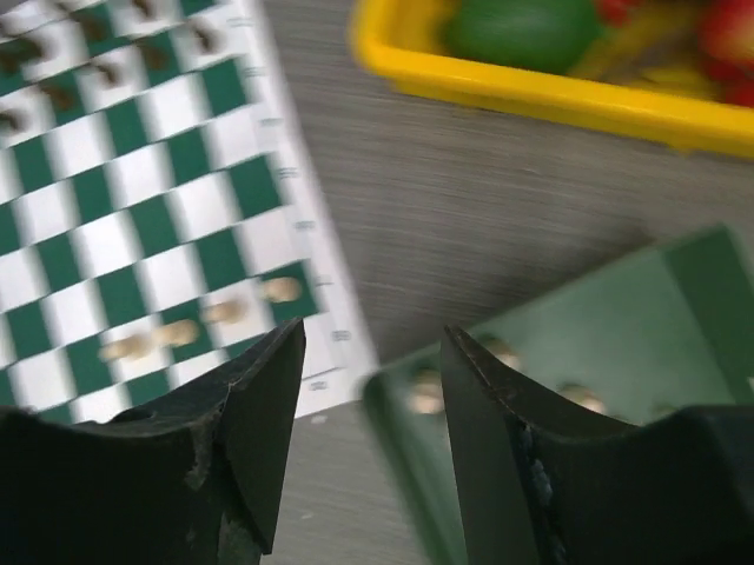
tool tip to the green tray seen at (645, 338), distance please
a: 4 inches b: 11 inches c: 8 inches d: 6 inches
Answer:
c
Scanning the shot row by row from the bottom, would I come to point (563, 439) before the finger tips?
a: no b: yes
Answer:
b
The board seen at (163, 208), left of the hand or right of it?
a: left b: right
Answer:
a
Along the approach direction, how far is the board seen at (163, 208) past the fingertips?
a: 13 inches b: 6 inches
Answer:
b
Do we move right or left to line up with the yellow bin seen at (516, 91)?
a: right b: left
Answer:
a
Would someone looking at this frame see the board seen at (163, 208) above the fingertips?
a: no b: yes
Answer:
b
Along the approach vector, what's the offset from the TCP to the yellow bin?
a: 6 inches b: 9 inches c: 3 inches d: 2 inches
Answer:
a
